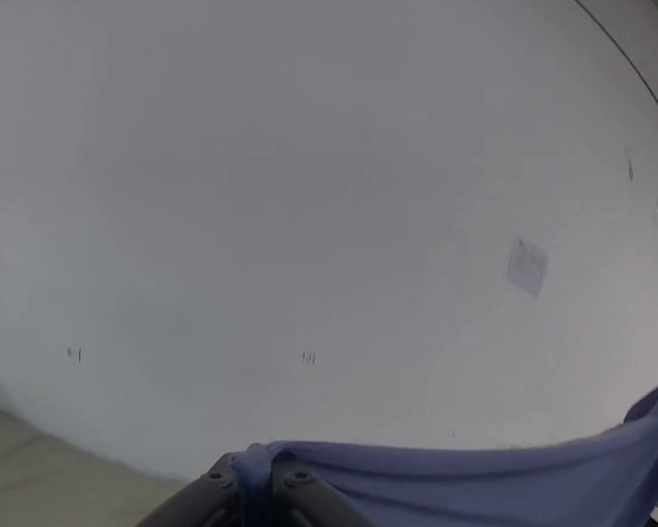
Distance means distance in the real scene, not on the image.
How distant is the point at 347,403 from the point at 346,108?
32.74 inches

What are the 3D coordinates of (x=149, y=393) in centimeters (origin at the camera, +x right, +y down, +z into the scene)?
(-48.0, 35.0, 77.5)

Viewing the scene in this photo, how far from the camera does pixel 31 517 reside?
36.3cm

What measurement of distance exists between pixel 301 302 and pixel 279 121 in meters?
0.48

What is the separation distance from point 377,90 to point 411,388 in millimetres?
886

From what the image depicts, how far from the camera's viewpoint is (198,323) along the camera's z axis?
80.9cm

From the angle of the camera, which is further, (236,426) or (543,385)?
(543,385)

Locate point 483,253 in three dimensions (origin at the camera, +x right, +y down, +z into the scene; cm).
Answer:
(49.7, -4.1, 103.0)

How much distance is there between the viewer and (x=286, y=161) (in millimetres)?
855

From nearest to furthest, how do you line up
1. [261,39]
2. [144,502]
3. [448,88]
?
[144,502], [261,39], [448,88]

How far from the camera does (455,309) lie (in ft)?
3.31

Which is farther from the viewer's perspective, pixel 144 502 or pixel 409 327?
pixel 409 327

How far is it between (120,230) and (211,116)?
0.38 m

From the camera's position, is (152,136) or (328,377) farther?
(328,377)

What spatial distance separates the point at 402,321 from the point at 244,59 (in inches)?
33.58

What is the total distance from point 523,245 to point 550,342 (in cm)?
41.2

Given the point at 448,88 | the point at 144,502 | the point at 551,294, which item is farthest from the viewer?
the point at 551,294

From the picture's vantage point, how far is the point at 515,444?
114.6 cm

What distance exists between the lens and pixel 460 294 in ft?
3.32

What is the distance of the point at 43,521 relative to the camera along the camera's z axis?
1.223ft

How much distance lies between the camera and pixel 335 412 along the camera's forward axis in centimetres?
91.9

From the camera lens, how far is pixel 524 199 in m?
1.07

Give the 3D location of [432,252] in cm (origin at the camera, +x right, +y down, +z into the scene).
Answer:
(30.5, -3.8, 97.7)
